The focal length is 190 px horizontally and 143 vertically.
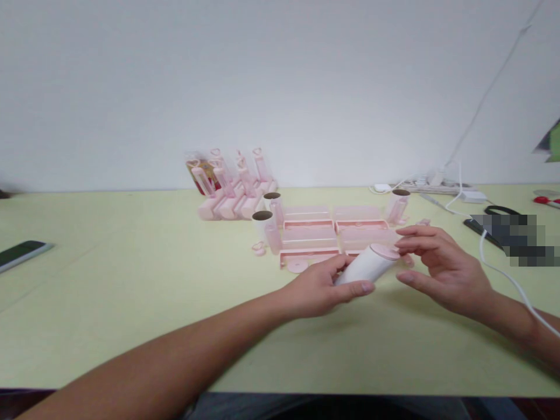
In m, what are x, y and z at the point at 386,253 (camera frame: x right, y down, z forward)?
(0.136, 0.073, 0.223)

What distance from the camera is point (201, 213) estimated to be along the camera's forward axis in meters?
0.529

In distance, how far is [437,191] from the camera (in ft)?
1.773

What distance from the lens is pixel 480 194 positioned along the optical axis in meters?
0.472

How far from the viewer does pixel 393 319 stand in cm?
24.7

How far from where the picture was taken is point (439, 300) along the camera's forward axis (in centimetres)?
17.2

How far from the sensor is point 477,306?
164mm

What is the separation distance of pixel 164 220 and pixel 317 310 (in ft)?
1.656

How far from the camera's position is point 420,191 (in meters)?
0.551

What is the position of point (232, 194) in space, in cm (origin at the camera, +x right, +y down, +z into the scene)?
(-12.6, -5.5, 54.5)

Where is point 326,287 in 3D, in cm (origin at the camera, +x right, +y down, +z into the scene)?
(6.0, 13.0, 23.3)

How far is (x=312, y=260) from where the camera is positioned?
1.179ft

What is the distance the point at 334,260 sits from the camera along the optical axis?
0.264 m
